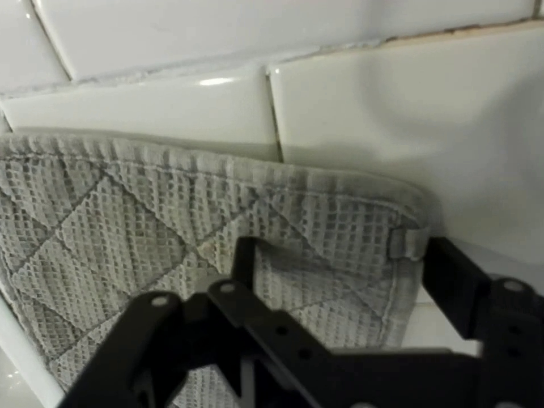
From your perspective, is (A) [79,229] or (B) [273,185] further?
(A) [79,229]

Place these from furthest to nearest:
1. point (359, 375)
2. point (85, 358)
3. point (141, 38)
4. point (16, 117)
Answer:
point (85, 358) > point (16, 117) > point (141, 38) > point (359, 375)

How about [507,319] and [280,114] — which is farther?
[280,114]

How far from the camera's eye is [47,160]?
170 mm

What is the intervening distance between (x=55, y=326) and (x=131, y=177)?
0.117 metres

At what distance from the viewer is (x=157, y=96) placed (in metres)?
0.153

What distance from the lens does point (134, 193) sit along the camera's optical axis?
6.67 inches

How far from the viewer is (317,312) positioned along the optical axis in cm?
19.2

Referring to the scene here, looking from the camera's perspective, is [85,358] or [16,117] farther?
[85,358]

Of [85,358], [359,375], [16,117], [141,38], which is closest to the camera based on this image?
[359,375]

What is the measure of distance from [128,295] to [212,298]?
10.1 cm

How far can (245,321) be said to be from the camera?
9.9 centimetres

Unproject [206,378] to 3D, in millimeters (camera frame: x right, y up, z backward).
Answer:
(-35, -94, -223)

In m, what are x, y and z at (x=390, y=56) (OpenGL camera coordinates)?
(0.037, 0.047, -0.133)

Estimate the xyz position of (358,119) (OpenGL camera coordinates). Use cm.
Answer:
(3.0, 2.9, -14.6)

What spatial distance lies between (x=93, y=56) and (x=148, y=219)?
0.216 feet

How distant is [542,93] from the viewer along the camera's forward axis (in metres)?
0.132

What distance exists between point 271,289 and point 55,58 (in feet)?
0.412

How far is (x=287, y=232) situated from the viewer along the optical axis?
16.3cm

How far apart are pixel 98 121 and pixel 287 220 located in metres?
0.084

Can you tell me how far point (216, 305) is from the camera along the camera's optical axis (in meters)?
0.114

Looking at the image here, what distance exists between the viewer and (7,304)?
0.784 ft

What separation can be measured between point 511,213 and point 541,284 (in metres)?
0.038
